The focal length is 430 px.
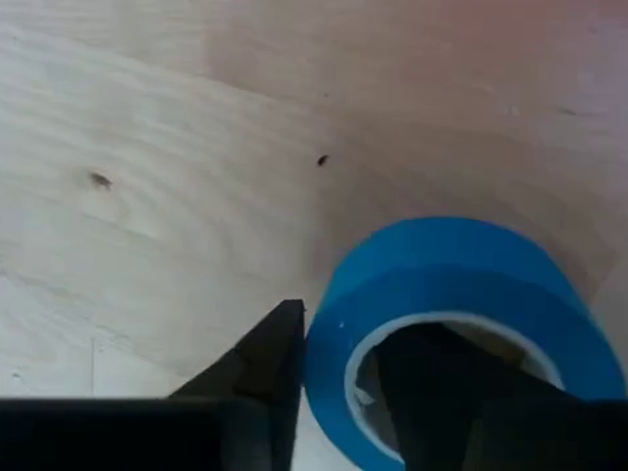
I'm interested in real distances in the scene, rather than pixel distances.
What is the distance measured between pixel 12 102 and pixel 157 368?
0.253 feet

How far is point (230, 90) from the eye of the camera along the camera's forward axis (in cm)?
8.0

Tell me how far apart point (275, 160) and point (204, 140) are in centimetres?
1.6

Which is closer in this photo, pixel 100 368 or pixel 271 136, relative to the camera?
pixel 271 136

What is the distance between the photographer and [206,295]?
102 millimetres

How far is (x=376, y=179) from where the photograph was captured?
8.1 cm

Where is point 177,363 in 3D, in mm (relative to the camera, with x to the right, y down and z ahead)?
(-38, 35, 114)

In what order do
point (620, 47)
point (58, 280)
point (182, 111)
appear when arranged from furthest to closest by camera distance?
point (58, 280), point (182, 111), point (620, 47)

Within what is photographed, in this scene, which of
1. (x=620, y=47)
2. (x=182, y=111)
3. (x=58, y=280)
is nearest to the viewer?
(x=620, y=47)

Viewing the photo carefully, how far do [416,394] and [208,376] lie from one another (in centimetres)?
3.7

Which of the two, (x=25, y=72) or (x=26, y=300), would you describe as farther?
(x=26, y=300)

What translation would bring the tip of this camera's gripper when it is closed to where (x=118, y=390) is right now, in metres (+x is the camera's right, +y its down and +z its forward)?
(-0.066, 0.028, 0.017)

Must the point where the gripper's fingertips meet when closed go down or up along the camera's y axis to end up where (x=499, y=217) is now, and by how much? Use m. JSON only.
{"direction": "up", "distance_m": 0.023}

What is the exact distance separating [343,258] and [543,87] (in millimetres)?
46

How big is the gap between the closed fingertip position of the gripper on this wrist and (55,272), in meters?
0.08

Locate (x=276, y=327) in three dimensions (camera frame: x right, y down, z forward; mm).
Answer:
(-7, 18, 82)

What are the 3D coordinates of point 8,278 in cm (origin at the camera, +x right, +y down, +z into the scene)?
(-9.0, 1.3, 11.8)

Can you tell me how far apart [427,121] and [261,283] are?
5.0 centimetres

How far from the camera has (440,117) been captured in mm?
74

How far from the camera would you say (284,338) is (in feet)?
0.25

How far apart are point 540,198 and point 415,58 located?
0.107 feet

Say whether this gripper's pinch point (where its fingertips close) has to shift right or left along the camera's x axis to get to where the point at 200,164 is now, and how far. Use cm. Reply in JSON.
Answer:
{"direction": "left", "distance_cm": 2.9}

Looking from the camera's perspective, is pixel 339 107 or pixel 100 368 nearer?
pixel 339 107

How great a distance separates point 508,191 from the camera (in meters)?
0.08

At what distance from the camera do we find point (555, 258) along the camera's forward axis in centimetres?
7.9

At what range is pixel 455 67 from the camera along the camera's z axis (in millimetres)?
70

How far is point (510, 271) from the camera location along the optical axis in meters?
0.07
